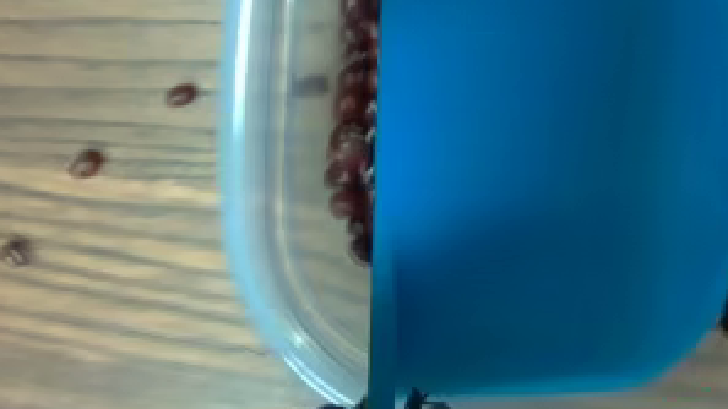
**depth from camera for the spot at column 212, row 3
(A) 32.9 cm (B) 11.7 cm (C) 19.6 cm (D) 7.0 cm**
(C)

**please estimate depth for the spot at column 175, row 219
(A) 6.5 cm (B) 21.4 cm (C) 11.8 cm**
(B)

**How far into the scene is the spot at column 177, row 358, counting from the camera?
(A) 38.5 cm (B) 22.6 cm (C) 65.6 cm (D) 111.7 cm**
(B)

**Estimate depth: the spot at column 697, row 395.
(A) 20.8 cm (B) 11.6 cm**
(A)

